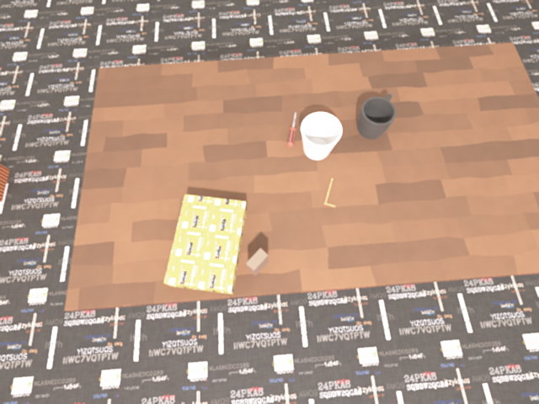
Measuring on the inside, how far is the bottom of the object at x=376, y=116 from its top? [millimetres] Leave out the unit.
67
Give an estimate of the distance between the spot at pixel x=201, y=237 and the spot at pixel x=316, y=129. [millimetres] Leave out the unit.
369
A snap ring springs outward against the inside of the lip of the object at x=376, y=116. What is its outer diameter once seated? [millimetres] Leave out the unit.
70
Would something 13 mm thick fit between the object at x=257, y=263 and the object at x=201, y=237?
Yes.
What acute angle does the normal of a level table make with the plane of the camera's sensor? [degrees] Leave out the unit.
69
